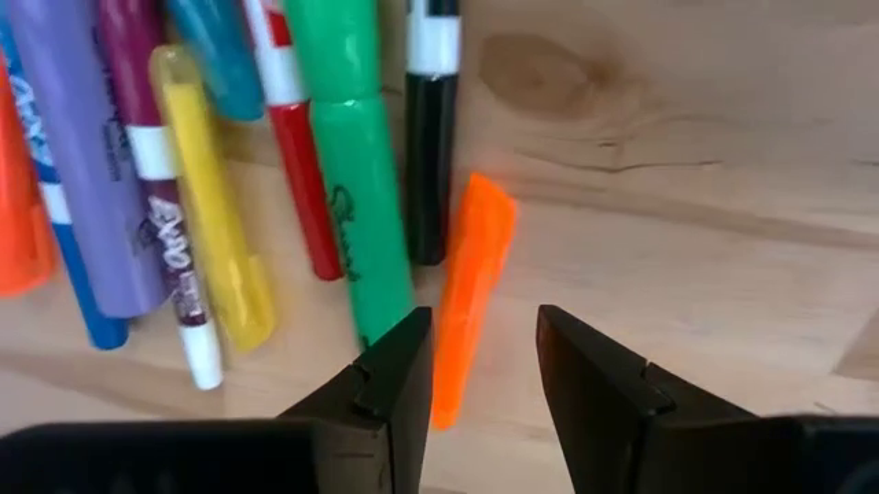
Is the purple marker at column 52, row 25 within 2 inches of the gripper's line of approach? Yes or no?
No
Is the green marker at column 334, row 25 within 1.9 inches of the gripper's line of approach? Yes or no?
No
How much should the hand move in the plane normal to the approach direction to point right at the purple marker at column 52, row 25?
Left: 9.3 centimeters / up: 6.6 centimeters
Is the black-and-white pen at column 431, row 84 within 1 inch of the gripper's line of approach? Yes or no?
No
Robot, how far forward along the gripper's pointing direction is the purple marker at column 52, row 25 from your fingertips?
0.7 centimeters
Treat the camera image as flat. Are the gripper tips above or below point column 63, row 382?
Above
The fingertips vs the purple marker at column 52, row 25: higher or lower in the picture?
Lower
